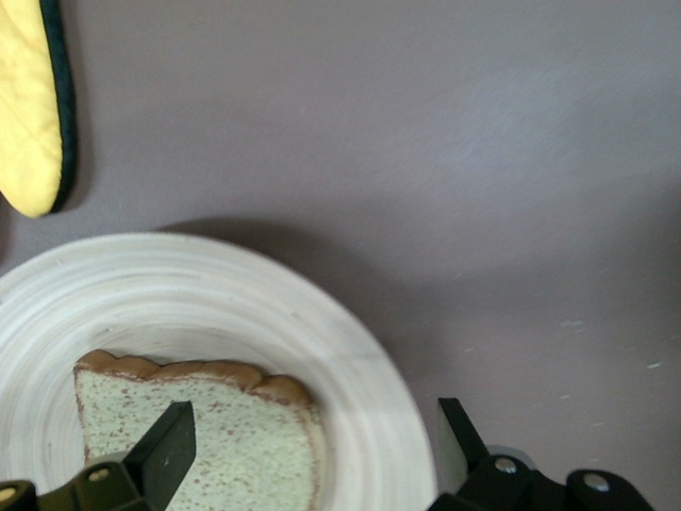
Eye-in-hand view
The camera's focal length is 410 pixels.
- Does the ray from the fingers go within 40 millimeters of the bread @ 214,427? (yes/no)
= No
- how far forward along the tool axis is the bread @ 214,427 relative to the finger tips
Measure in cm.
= 7
